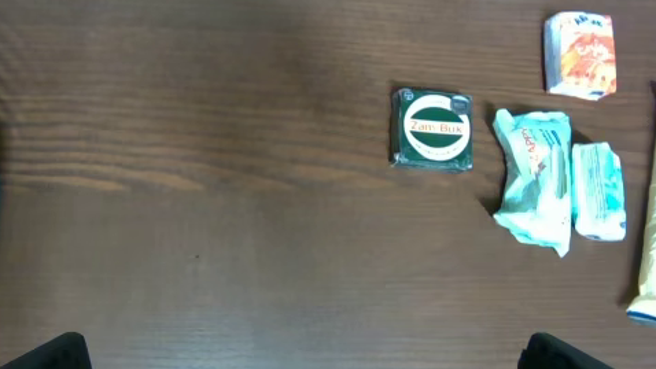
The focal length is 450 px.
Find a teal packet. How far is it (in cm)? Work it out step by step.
Location: (534, 135)
Edges: (533, 113), (533, 243)
Apparent size = 243 − 113 = 130 px
Actual size ≈ 11.1 cm
Distance = focal length × actual size / apparent size = 450 × 11.1 / 130 = 38.4 cm
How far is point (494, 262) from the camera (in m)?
0.378
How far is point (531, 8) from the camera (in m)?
0.421
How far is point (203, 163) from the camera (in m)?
0.366
